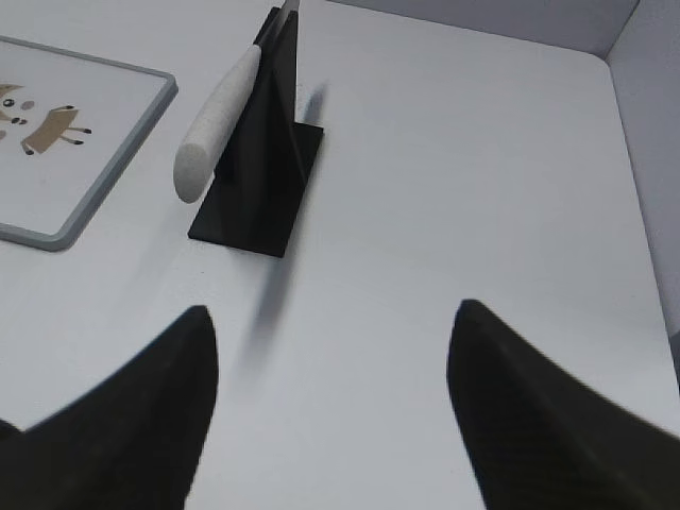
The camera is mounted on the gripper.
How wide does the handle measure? Approx. 0.021 m
